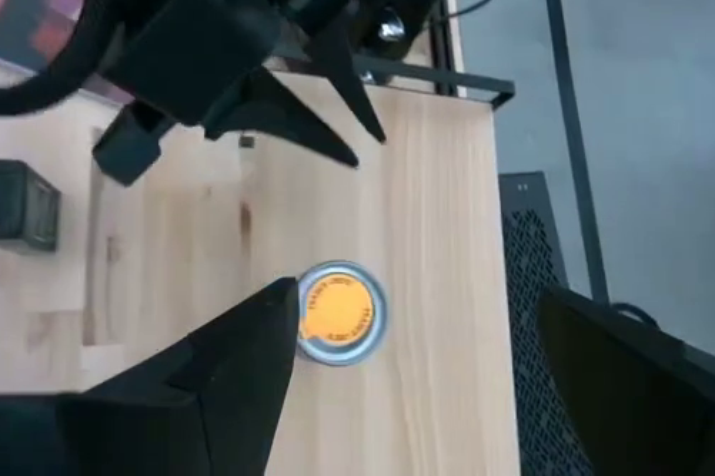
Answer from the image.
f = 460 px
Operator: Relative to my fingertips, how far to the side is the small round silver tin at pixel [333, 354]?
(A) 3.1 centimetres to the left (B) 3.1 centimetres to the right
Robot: A
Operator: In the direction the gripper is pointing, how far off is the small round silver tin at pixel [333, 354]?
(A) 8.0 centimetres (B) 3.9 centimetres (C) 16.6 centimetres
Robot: A
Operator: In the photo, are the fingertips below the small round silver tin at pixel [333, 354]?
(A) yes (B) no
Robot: B
